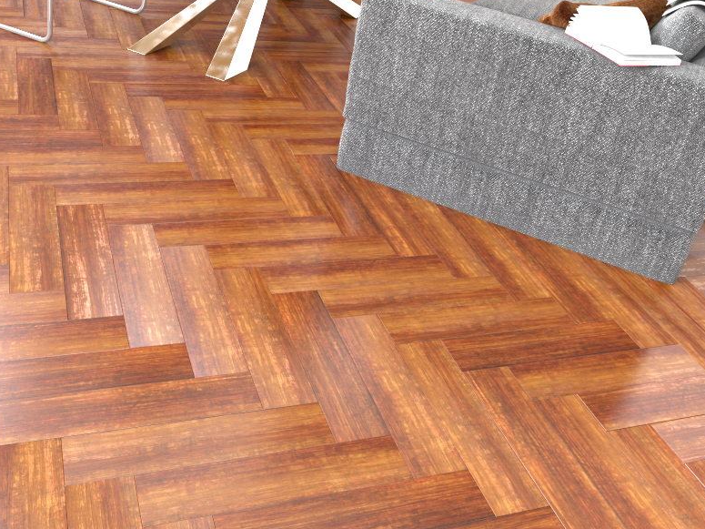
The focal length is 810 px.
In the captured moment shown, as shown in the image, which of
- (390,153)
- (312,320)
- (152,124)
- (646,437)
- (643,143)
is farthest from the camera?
(152,124)

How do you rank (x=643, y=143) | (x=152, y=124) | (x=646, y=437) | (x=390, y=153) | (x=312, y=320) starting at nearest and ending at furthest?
(x=646, y=437) < (x=312, y=320) < (x=643, y=143) < (x=390, y=153) < (x=152, y=124)

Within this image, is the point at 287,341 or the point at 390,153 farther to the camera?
the point at 390,153

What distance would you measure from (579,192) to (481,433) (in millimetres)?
1034

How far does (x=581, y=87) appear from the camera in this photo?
245cm

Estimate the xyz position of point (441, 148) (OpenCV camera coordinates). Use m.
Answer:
(0.30, -0.39, 2.74)

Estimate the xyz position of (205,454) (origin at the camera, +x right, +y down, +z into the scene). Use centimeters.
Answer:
(-32, 41, 172)

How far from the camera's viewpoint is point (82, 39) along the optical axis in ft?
12.0

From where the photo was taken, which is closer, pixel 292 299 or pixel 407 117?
pixel 292 299

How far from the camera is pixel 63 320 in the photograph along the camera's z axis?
2023 millimetres

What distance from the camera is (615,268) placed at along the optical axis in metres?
2.65

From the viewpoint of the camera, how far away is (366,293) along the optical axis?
2314 mm

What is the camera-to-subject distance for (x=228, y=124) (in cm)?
314

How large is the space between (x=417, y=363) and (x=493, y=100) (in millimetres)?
972

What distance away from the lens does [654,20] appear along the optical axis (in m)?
2.64

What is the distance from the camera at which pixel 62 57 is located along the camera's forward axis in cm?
346

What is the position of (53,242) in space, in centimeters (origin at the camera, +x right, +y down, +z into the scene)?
(-85, -6, 230)

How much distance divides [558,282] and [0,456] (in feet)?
5.42

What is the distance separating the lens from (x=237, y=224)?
2531 millimetres

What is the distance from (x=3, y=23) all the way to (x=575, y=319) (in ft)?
9.53

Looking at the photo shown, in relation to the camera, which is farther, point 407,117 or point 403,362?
point 407,117

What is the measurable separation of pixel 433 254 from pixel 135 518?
1308 mm

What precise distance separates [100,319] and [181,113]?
52.4 inches
